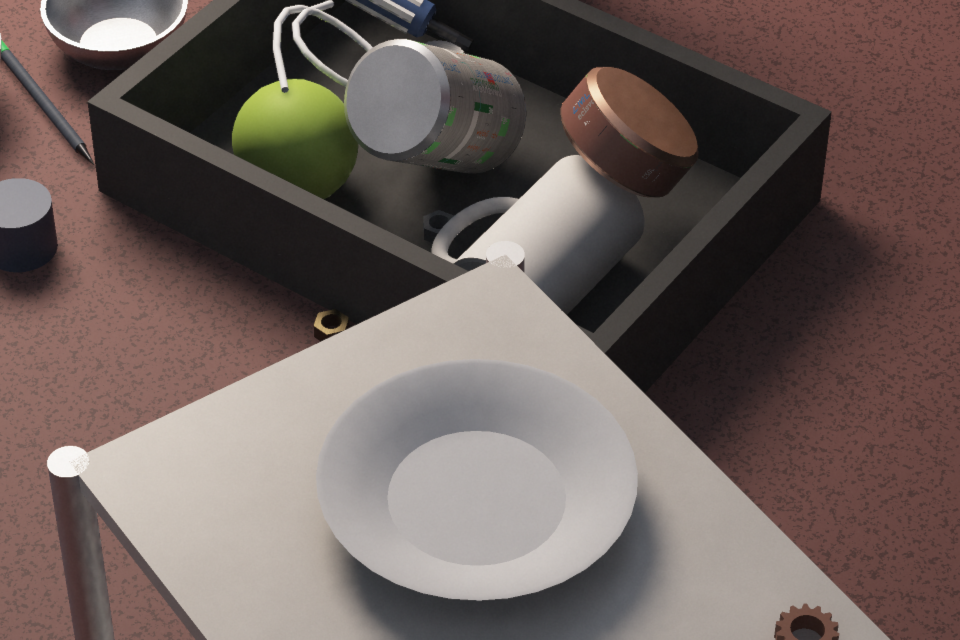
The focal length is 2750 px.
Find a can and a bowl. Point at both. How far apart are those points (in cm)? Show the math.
Can: pixel (434, 107), depth ~ 165.2 cm
Bowl: pixel (111, 28), depth ~ 186.2 cm
Difference across the image ~ 23.3 cm
Depth difference = 186.2 - 165.2 = 21.0 cm
Total distance = sqrt(difference across the image**2 + depth difference**2) = sqrt(23.3**2 + 21.0**2) = 31.4 cm
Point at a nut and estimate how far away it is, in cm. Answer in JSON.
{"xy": [328, 321], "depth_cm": 166.6}
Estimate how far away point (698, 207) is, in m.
1.741
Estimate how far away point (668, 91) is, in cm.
175.3
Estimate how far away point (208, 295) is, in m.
1.687
